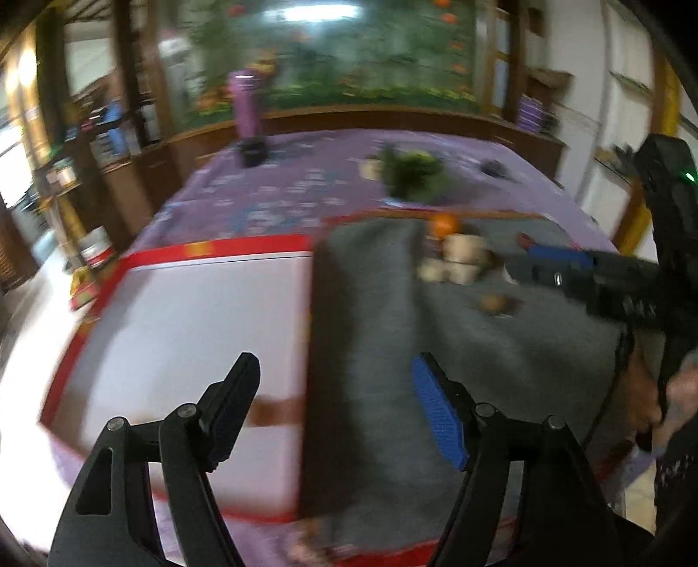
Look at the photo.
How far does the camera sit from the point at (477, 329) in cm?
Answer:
21.5 cm
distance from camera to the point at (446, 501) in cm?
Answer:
11.7 cm
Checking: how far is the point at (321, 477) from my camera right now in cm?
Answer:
13.4 cm
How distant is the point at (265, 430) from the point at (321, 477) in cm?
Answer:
5.1 cm
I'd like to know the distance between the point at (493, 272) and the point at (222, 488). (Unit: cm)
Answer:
32.4 cm
